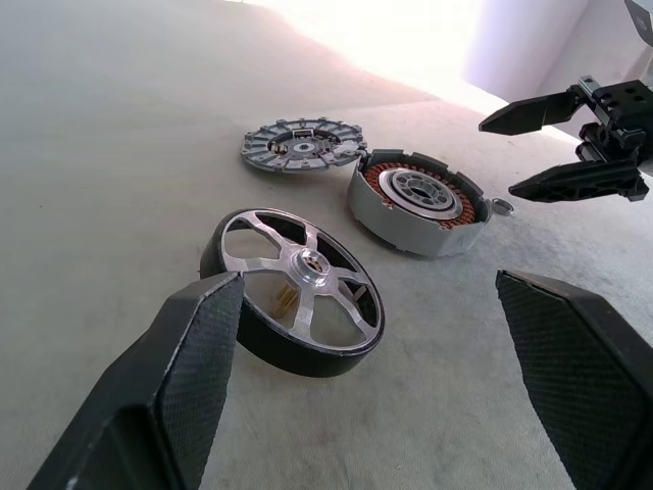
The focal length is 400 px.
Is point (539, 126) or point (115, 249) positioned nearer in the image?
point (115, 249)

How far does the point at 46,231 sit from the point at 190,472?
0.511 feet

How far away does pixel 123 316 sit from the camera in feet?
0.51

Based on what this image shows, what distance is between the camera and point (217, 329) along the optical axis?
8.3 centimetres

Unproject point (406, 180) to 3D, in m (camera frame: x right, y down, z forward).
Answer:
(0.054, -0.045, 0.274)

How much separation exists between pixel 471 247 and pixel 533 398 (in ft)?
0.62

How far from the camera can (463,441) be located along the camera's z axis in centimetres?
15.4

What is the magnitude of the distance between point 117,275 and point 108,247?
1.8 centimetres

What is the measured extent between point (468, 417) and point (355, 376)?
50 millimetres

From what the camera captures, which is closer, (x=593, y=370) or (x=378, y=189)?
(x=593, y=370)

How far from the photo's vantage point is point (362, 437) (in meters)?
0.14

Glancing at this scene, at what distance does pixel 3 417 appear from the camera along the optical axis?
4.71 inches

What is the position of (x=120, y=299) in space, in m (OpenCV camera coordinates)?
(-0.083, 0.022, 0.161)

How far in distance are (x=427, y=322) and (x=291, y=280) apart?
0.08 meters

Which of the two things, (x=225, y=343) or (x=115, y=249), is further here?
(x=115, y=249)

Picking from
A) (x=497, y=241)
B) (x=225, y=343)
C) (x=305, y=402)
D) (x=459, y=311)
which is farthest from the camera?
(x=497, y=241)

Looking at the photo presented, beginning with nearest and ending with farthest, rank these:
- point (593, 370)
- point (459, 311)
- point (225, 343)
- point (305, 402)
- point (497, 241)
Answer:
point (593, 370) → point (225, 343) → point (305, 402) → point (459, 311) → point (497, 241)

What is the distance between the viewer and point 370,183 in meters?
0.27

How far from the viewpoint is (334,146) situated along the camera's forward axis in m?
0.30

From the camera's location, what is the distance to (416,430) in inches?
6.01

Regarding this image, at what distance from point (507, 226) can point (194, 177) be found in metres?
0.23

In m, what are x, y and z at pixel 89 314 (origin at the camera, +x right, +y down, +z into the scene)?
(-0.091, 0.026, 0.153)

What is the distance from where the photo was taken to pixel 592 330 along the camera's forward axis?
0.07m
